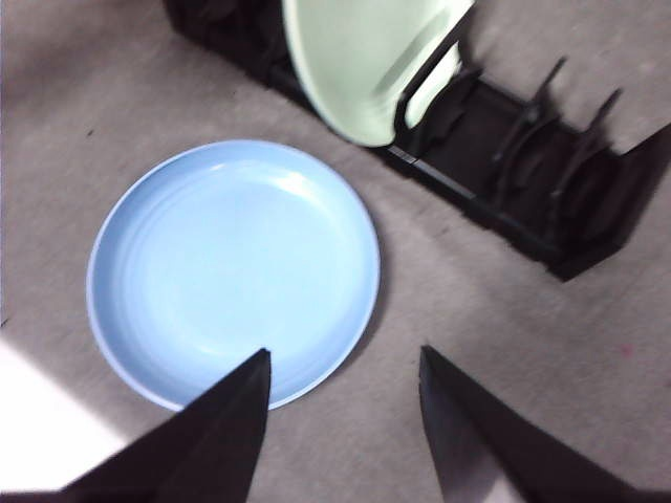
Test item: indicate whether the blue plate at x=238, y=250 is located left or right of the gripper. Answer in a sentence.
Measured against the claw, the blue plate lies left.
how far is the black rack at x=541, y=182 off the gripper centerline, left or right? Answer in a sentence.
Laterally, the black rack lies away from the gripper tips by 15.9 centimeters to the right.
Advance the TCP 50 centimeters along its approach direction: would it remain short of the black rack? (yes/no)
no
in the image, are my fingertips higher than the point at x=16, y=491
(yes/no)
Yes.
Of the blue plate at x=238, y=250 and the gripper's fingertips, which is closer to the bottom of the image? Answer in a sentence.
The gripper's fingertips are nearer the bottom of the image than the blue plate at x=238, y=250.
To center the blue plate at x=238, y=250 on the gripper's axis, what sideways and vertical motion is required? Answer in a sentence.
The in-plane displacement from the gripper axis to the blue plate at x=238, y=250 amounts to 8.1 centimeters to the left and 5.9 centimeters down.
